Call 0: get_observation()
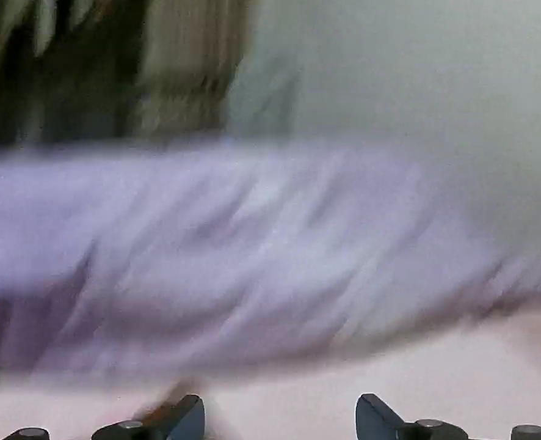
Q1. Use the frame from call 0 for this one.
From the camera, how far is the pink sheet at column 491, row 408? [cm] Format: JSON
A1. {"answer_cm": 27.7}

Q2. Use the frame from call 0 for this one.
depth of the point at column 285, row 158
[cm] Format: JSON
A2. {"answer_cm": 63.5}

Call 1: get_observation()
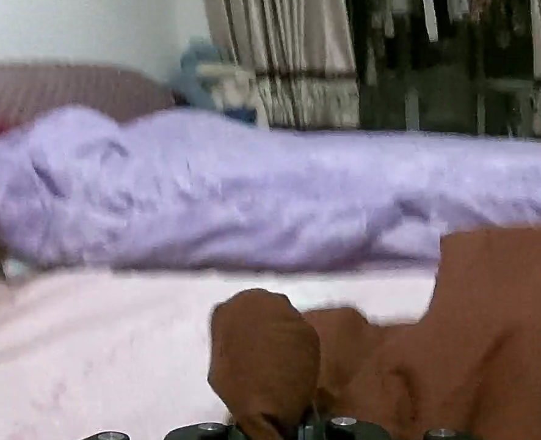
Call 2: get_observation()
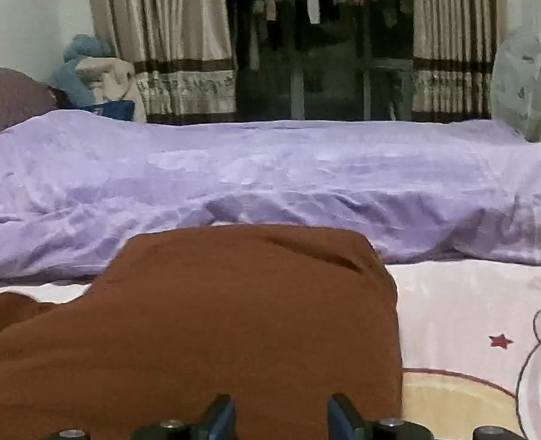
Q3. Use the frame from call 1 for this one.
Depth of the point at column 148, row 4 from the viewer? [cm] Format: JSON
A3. {"answer_cm": 240.4}

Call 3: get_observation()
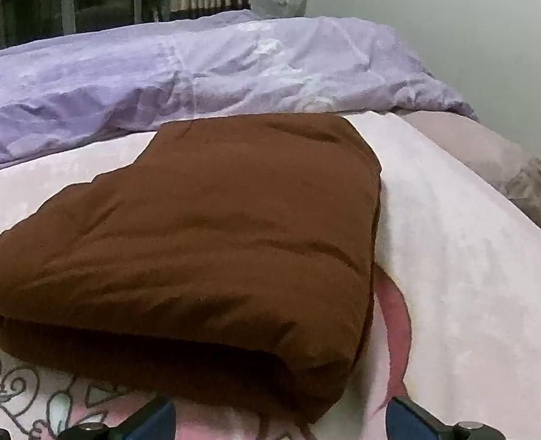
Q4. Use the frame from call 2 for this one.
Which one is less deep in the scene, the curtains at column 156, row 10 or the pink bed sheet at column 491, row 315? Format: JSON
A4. {"answer": "pink bed sheet"}

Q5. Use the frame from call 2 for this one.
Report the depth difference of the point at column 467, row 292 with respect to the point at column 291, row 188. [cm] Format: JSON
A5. {"answer_cm": -18.6}

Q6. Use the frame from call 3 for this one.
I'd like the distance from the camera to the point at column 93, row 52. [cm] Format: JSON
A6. {"answer_cm": 83.1}

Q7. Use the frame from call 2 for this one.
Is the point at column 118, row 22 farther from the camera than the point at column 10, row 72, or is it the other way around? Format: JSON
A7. {"answer": "point at column 118, row 22"}

